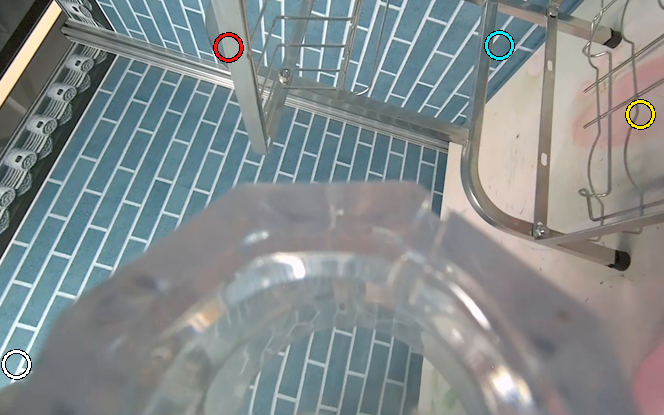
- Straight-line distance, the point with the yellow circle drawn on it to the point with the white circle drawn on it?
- About 96.9 centimetres apart.
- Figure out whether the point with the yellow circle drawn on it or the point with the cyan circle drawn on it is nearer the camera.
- The point with the yellow circle drawn on it, it seems.
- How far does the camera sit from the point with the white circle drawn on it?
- The camera is 65.0 centimetres from the point with the white circle drawn on it.
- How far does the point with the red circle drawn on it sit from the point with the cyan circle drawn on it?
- 57.0 centimetres or so.
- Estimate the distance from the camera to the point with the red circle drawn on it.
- It's roughly 15.9 centimetres from the lens.
